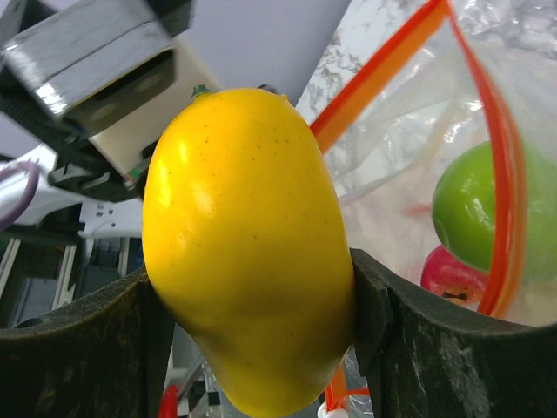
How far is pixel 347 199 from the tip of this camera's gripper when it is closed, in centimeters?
37.4

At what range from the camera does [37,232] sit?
1.350 feet

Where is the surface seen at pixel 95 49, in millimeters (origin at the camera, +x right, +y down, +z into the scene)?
(-53, -46, 97)

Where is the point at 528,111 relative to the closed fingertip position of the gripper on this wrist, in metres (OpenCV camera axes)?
(0.229, -0.106, 0.153)

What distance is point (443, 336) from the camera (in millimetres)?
64

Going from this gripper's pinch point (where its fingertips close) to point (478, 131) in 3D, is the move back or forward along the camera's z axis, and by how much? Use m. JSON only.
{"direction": "forward", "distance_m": 0.191}

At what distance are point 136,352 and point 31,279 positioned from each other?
2901mm

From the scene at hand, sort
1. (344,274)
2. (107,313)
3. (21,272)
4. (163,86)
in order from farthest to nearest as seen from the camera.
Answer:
(21,272) > (163,86) > (344,274) > (107,313)

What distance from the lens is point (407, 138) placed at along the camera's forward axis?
1.386 feet

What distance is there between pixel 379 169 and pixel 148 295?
0.40 meters

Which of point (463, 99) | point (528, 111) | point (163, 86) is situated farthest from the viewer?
point (463, 99)

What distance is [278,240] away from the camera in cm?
8.9

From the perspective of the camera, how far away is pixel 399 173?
1.398 feet

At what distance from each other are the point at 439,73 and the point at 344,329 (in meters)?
0.38

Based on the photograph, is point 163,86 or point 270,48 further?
point 270,48

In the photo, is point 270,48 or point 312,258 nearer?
point 312,258

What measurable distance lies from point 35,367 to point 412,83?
0.46 metres

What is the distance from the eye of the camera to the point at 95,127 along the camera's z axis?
125 mm

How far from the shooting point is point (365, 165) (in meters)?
0.48

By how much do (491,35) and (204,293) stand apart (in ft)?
1.31

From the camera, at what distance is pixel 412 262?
1.270ft

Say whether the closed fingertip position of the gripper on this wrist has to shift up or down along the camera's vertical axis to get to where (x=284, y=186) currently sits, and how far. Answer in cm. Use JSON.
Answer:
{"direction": "up", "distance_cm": 2.4}

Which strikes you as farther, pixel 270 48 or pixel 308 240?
pixel 270 48

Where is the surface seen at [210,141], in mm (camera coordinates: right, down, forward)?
(-18, -18, 89)

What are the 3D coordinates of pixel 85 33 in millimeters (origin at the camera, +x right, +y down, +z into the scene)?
(-55, -50, 96)

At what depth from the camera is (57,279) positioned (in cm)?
245.6

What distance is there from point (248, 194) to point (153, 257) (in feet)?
0.11
